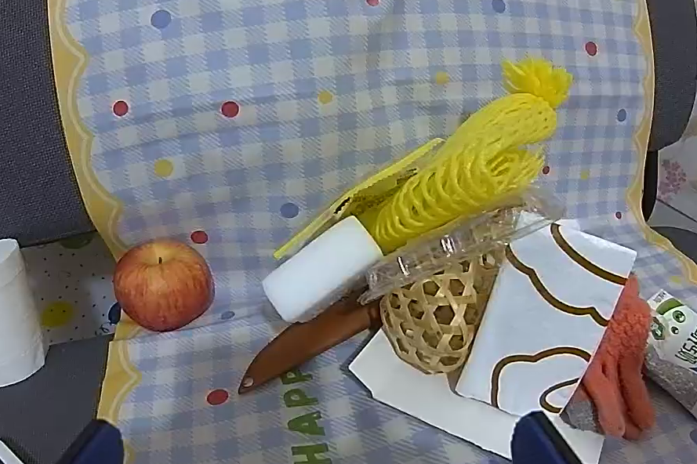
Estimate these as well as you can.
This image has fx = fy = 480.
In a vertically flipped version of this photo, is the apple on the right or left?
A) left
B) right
A) left

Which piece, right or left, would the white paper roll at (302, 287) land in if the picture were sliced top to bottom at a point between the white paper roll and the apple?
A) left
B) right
B) right

